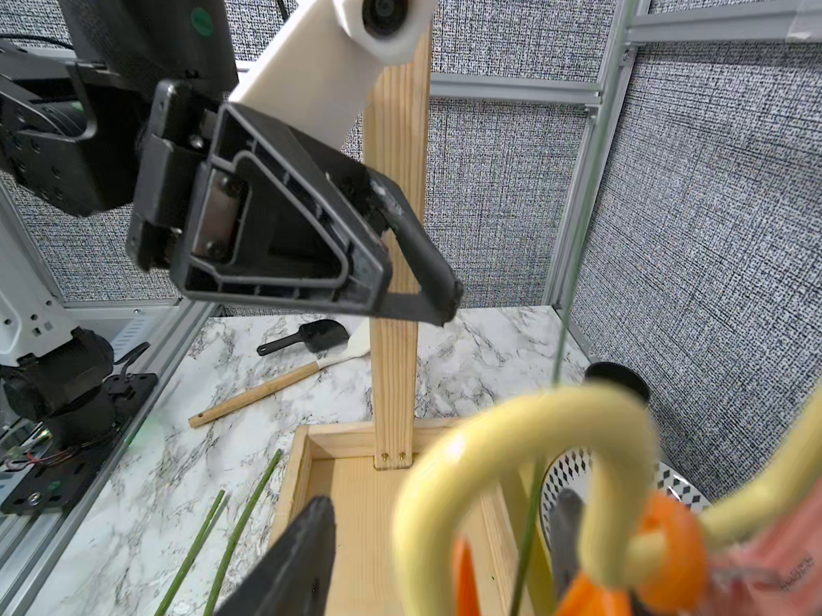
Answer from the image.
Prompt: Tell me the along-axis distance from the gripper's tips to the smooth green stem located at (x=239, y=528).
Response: 195 mm.

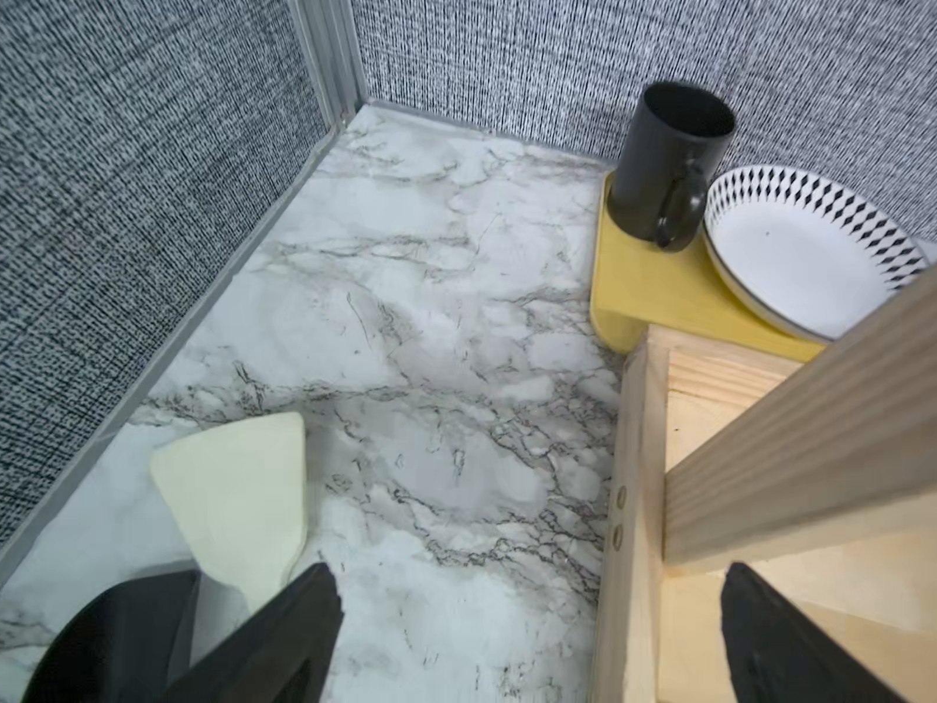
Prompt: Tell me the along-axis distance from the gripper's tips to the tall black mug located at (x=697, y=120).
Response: 321 mm.

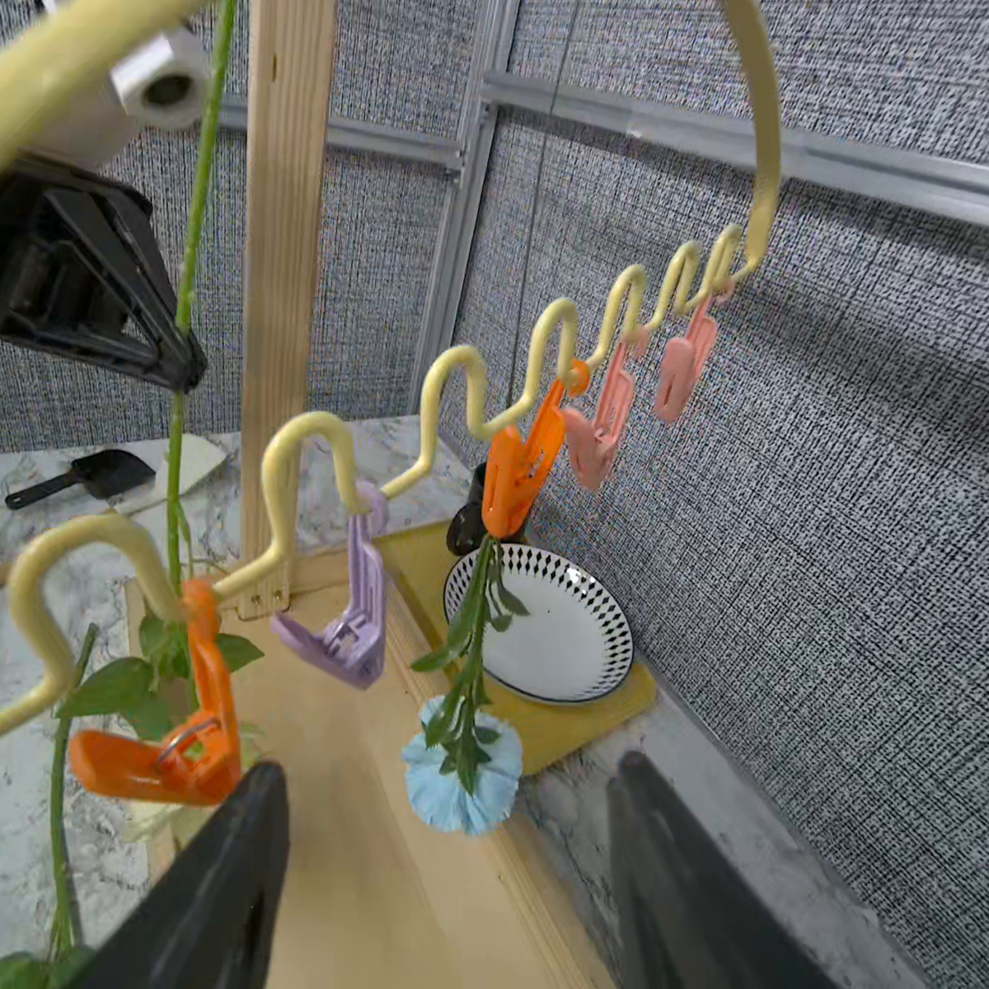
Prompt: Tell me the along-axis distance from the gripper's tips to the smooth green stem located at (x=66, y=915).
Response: 134 mm.

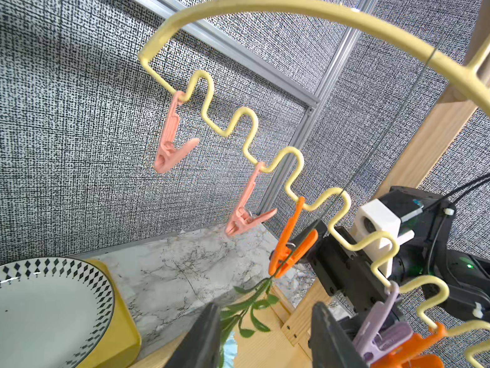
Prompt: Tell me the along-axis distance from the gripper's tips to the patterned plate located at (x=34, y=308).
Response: 154 mm.

